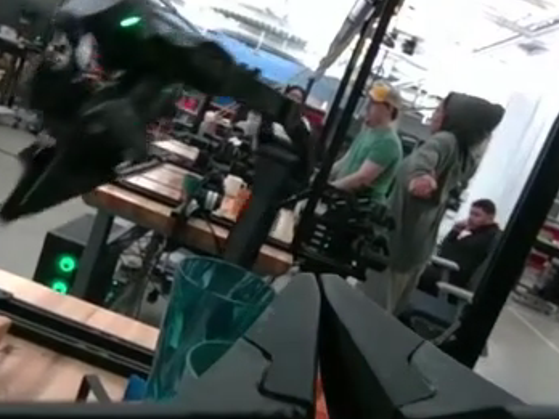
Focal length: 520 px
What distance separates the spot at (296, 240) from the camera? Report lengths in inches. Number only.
74.4
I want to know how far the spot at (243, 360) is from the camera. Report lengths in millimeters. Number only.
68
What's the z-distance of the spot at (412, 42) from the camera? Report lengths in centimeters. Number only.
485.3
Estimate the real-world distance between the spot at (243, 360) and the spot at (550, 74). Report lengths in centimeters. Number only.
513.7
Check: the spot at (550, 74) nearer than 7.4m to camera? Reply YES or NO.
YES
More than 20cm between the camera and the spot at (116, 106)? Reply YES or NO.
YES
